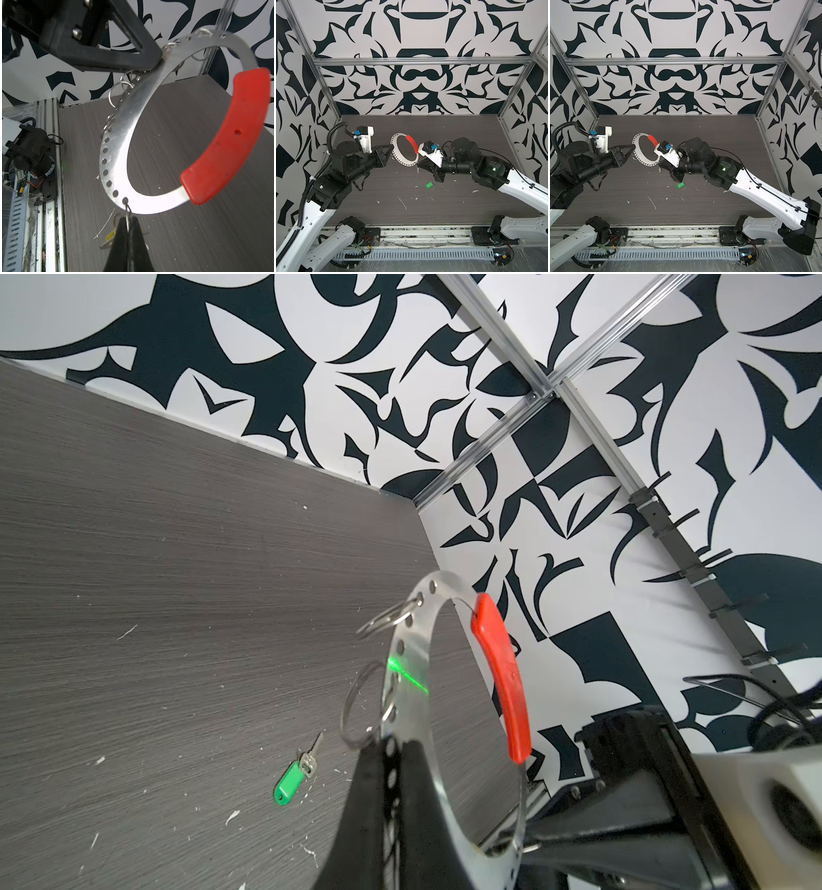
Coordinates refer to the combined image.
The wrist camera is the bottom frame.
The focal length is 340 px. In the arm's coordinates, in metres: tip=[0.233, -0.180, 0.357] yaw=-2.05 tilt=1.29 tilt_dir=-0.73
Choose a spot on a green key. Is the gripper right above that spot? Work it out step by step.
Green key: at (294, 781)
Spot straight below the gripper: (118, 861)
Offset right in the image ≈ 0.150 m
Offset up in the image ≈ 0.075 m
Image right, in the arm's axes = (cos(yaw), sin(yaw)) = (cos(-2.05), sin(-2.05)) = (-0.461, -0.887)
Image up, in the arm's axes = (-sin(yaw), cos(yaw)) = (0.887, -0.461)
Move = offset right × image right + offset up × image up = 0.150 × (-0.461, -0.887) + 0.075 × (0.887, -0.461) = (-0.003, -0.168) m
Goal = tip + move = (0.233, -0.180) + (-0.003, -0.168) = (0.230, -0.348) m
Length of the move = √((-0.003)² + (-0.168)²) = 0.168 m
Lined up (within 0.02 m)? 0.168 ≥ 0.02, so no
